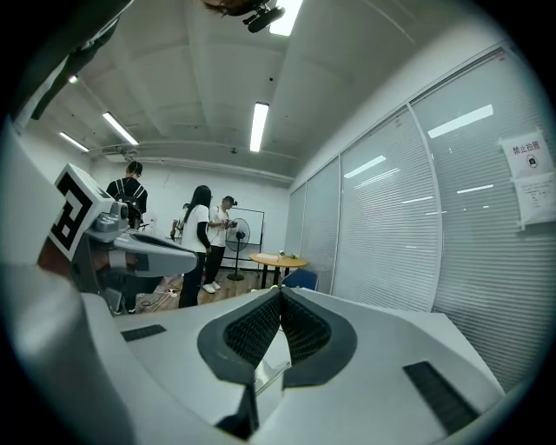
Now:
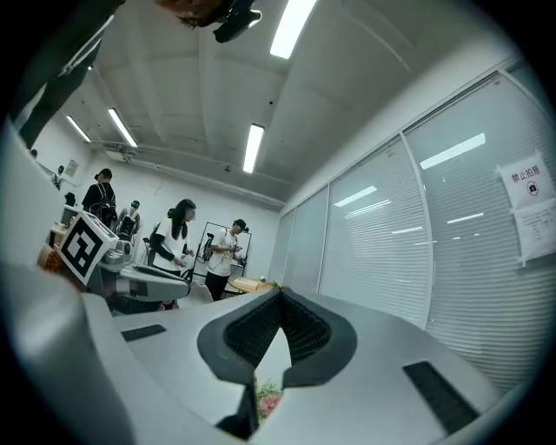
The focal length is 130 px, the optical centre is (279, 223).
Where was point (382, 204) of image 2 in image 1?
[392, 172]
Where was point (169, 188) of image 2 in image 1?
[177, 178]
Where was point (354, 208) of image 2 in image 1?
[364, 178]
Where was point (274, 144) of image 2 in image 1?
[278, 120]
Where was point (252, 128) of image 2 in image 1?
[256, 106]
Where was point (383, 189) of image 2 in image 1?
[392, 158]
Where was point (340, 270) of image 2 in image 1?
[356, 237]
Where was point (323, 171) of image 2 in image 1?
[332, 144]
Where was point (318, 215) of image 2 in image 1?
[330, 188]
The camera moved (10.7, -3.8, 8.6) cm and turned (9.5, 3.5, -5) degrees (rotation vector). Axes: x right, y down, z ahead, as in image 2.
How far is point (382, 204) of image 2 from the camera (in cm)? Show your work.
Match in image 1: (392, 172)
Lens distortion: too large to triangulate
Depth by eye ≈ 92.7 cm
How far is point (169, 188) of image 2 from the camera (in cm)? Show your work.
Match in image 1: (177, 178)
Lens distortion: too large to triangulate
Depth by eye ≈ 311.0 cm
